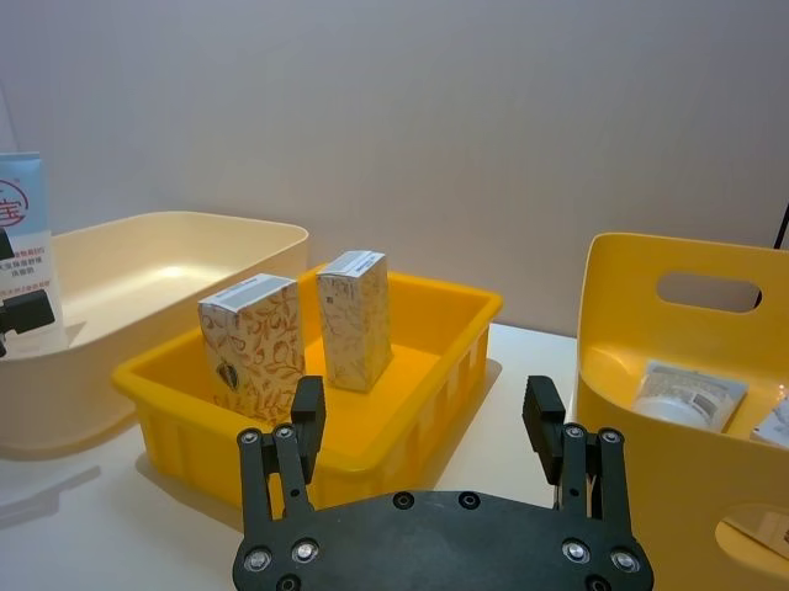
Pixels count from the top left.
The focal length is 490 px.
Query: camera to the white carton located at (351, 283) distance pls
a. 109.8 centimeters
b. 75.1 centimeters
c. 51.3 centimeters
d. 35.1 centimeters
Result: d
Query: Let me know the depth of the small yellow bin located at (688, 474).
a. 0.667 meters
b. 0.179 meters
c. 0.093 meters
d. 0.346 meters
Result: b
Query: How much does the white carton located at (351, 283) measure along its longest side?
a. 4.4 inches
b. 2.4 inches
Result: a
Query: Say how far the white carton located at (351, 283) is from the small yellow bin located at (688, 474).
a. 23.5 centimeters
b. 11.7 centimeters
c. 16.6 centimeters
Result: a
